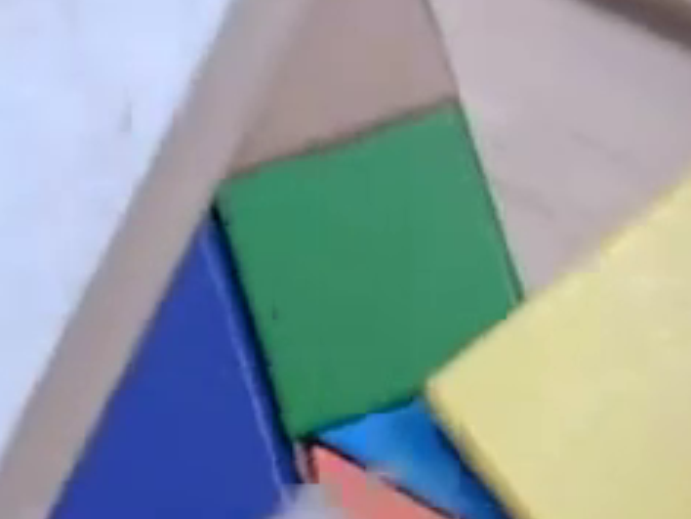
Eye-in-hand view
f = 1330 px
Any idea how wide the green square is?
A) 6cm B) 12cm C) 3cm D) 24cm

C

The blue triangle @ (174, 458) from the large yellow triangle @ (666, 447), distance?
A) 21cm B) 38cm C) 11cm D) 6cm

D

